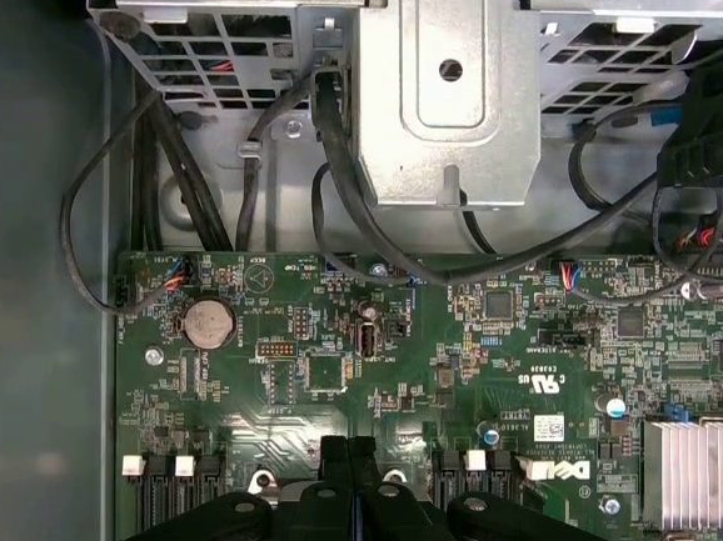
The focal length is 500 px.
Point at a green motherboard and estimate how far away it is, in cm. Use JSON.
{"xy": [499, 366], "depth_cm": 21.1}
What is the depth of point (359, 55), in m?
0.130
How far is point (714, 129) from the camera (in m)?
0.150
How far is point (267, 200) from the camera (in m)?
0.226
